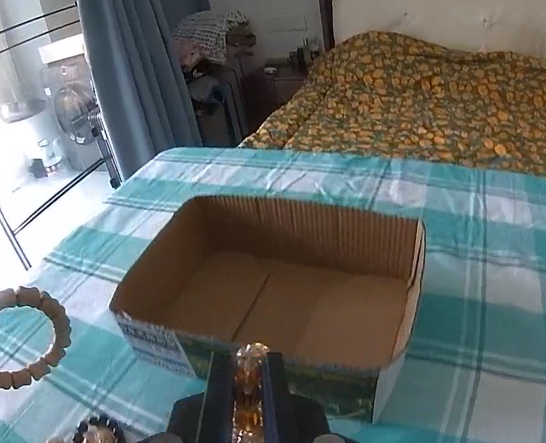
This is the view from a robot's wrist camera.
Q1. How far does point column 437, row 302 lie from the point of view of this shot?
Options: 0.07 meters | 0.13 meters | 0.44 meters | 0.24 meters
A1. 0.44 meters

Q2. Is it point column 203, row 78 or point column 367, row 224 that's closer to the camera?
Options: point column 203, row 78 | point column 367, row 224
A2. point column 367, row 224

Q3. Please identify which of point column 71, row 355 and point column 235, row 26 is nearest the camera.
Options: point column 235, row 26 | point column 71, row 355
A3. point column 71, row 355

